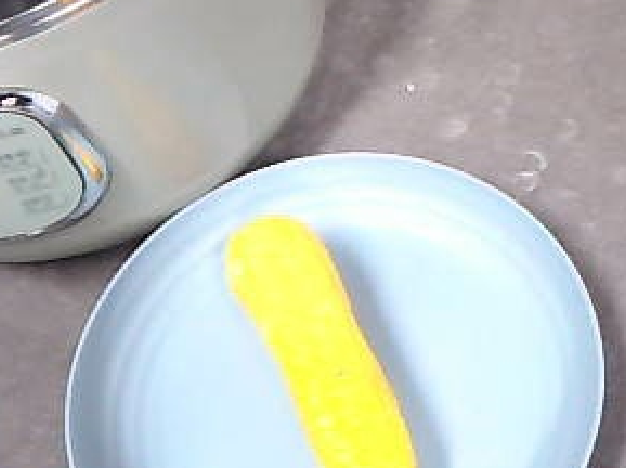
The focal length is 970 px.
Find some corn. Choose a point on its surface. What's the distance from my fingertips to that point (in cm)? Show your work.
Where the fingertips would meet: at (341, 443), depth ≈ 13.4 cm
Corn: at (284, 278), depth ≈ 36.7 cm
Ahead = object depth - fingertip depth = 36.7 - 13.4 = 23.3 cm
Right of the fingertips ≈ -2.1 cm
Down from the fingertips ≈ -1.7 cm
Straight-line distance = √(ahead² + right² + down²) = √(23.3² + (-2.1)² + (-1.7)²) = 23.5 cm
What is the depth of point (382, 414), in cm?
33.6
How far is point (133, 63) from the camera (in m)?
0.352
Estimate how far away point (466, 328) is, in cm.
38.2
